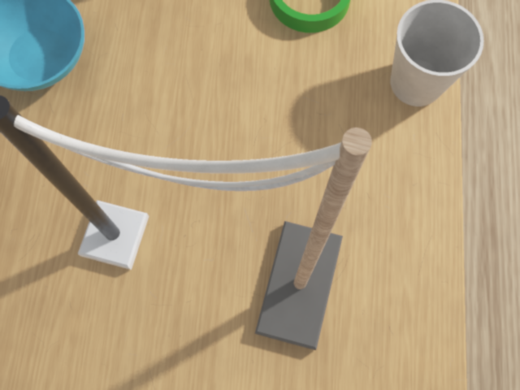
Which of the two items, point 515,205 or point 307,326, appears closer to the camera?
point 307,326

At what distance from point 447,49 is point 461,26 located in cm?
3.8

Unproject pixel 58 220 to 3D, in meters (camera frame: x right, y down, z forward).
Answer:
(-0.206, 0.026, 0.639)

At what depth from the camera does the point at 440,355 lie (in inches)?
23.67

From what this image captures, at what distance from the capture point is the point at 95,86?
2.245 ft

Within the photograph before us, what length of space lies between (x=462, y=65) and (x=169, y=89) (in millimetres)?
308

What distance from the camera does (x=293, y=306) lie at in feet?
1.97

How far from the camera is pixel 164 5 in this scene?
71.5 centimetres

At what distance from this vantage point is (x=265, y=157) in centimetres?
66.1

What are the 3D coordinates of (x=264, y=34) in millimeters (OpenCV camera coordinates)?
(5, -180, 704)

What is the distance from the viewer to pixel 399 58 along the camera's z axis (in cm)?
61.1

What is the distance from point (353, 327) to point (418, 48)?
304 millimetres

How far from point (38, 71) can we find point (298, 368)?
41.9 cm

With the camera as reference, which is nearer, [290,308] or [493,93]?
[290,308]

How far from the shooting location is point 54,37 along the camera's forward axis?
0.70m

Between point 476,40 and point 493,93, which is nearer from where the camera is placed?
point 476,40

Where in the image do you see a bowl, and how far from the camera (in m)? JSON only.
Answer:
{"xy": [38, 42], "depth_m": 0.695}

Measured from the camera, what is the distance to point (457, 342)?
60.5 centimetres
